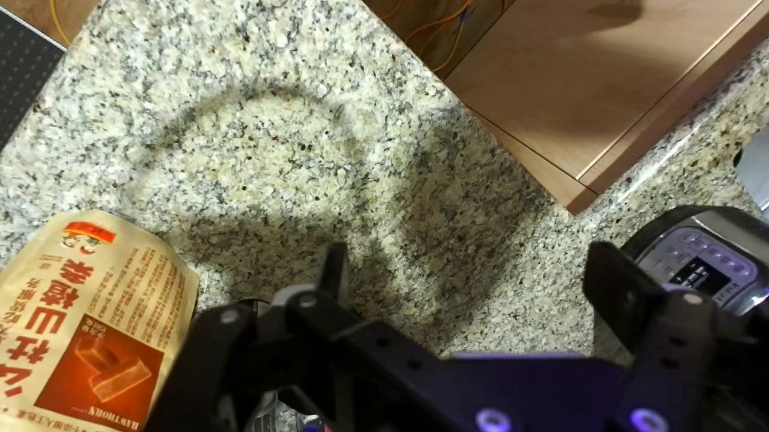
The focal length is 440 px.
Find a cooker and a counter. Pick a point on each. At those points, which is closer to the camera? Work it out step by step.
Cooker: at (703, 257), depth ≈ 50.8 cm
Counter: at (288, 162), depth ≈ 44.5 cm
Comparison: 44.5 < 50.8
Answer: counter
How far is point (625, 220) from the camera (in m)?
0.601
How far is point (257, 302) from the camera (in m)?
0.511
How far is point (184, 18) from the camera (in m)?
0.364
